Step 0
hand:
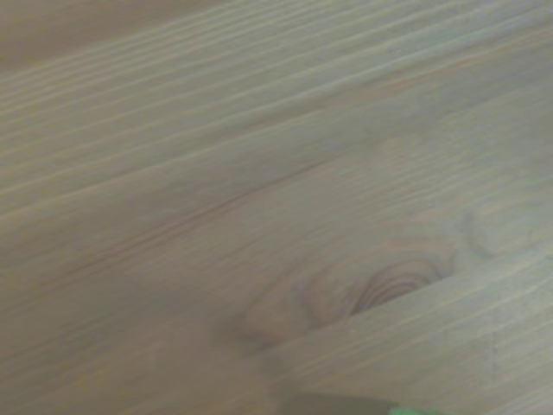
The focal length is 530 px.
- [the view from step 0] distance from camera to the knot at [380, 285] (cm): 16
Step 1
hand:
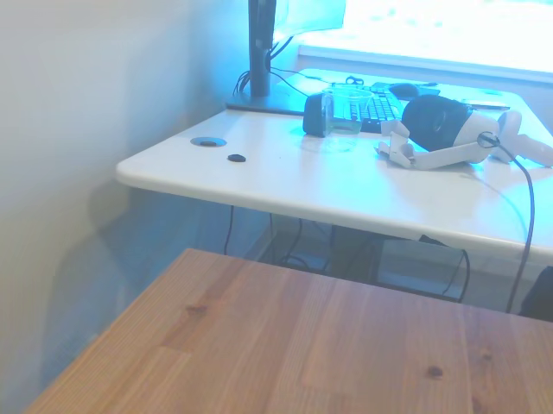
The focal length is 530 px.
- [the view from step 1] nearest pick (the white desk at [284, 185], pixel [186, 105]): white desk at [284, 185]
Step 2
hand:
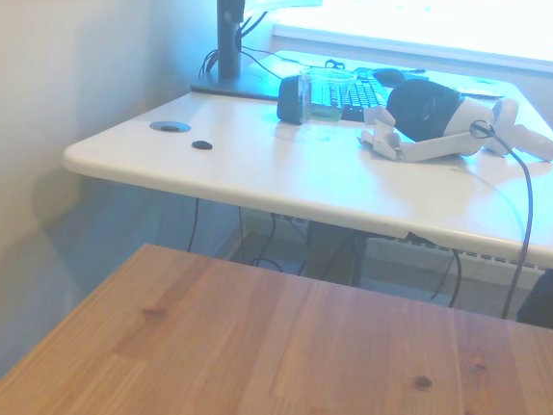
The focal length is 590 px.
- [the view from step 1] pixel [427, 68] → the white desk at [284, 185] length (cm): 157
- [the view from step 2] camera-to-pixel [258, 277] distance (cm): 58
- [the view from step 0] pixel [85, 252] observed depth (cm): 15
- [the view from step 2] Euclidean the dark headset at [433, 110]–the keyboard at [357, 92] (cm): 42
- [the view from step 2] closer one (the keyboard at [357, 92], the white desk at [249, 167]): white desk
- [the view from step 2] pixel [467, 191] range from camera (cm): 86
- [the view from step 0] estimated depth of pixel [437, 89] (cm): 17
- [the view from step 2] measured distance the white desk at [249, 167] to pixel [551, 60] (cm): 165
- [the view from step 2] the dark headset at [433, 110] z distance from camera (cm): 101
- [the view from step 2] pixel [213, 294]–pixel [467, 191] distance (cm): 47
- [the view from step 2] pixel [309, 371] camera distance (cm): 45
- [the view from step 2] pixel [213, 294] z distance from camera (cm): 54
